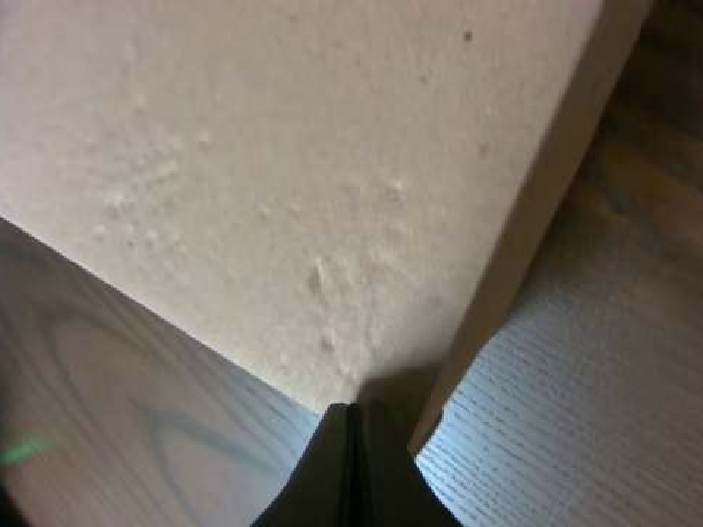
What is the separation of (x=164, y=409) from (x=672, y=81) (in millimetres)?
288

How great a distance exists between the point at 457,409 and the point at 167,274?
0.135 meters

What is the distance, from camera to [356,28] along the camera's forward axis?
0.309 feet

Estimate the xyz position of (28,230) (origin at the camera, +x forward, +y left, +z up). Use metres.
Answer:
(0.141, 0.096, 0.010)

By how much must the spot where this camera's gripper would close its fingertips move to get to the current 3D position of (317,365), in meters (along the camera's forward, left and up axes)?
(0.007, 0.008, 0.013)

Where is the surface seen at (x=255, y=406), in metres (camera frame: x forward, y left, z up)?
(0.247, 0.050, -0.074)

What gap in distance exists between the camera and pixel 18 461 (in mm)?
350

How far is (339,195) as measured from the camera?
0.321ft

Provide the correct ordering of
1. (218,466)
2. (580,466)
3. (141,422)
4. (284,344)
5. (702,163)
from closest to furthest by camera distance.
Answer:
(284,344)
(702,163)
(580,466)
(218,466)
(141,422)

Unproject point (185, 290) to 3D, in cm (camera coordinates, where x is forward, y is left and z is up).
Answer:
(11.6, 4.0, -0.7)

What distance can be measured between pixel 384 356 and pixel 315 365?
0.016m

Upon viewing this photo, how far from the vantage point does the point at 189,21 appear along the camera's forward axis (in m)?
0.112

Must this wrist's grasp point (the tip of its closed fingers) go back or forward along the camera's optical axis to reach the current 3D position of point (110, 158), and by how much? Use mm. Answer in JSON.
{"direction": "forward", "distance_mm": 30}

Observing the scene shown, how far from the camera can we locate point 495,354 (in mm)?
191

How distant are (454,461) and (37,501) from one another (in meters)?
0.318

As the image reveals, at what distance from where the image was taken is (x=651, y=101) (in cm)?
16.0

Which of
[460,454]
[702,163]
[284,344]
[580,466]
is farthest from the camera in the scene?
[460,454]

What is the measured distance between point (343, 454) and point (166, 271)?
6.9 cm

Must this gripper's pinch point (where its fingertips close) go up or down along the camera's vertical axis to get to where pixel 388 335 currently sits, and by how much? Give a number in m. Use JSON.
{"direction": "up", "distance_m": 0.020}

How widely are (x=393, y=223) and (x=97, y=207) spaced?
84 millimetres

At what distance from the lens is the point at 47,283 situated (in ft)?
1.040

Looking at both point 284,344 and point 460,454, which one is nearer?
point 284,344

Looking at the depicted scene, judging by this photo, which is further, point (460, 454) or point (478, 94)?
point (460, 454)

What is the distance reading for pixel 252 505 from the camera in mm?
254

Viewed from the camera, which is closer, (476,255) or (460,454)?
(476,255)

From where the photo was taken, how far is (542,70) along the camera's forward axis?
0.080 meters

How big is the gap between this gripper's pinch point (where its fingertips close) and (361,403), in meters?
0.007
